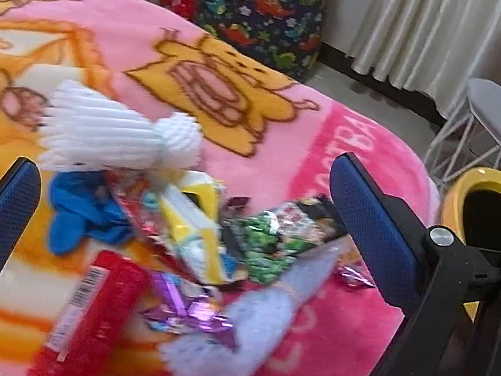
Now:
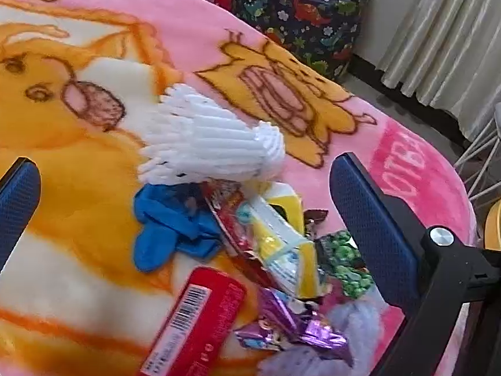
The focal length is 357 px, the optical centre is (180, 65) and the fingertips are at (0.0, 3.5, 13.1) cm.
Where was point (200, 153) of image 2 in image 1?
[84, 141]
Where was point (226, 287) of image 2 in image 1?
[122, 269]
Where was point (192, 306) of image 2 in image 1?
[90, 286]
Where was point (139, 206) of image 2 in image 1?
[51, 194]
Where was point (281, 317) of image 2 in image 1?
[172, 299]
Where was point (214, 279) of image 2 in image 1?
[115, 262]
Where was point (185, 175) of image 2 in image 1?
[83, 164]
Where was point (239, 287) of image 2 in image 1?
[138, 269]
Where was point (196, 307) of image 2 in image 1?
[93, 286]
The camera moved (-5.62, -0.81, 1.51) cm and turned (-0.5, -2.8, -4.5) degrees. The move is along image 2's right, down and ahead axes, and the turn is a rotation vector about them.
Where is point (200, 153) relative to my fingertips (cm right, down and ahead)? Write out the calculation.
Match in image 1: (84, 141)
Lens distortion: small
With the camera's turn undone = (84, 141) rotated by (0.5, 2.8, 4.5) degrees = (97, 130)
Parallax in x = 97 - 200 = -103 px
Pixels from centre = 97 - 180 = -83 px
Depth = (focal length * move right - pixels from centre * move ahead) / parallax = (357 * (-5.62) - (-83) * 1.51) / (-103) = (-2006.34 - (-125.33)) / (-103) = -1881.01 / (-103) = 18.3 cm
Right of the camera = (x - centre x) * depth / focal length = (200 - 180) * 18.3 / 357 = 1.0 cm
Down from the camera = (y - centre y) * depth / focal length = (153 - 65) * 18.3 / 357 = 4.5 cm
Offset = (right, down, depth) - fingertips = (1.0, 4.5, 18.3) - (0.0, 3.5, 13.1) = (1.0, 1.0, 5.2) cm
Between the fingers? no
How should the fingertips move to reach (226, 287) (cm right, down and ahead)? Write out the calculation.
Match in image 1: (122, 269)
Lens distortion: too large to triangulate
Estimated depth ~ 16.0 cm
Right of the camera ~ 2.4 cm
Down from the camera ~ 11.7 cm
Offset = (right, down, depth) - fingertips = (2.4, 11.7, 16.0) - (0.0, 3.5, 13.1) = (2.4, 8.2, 2.9) cm
Between the fingers? no
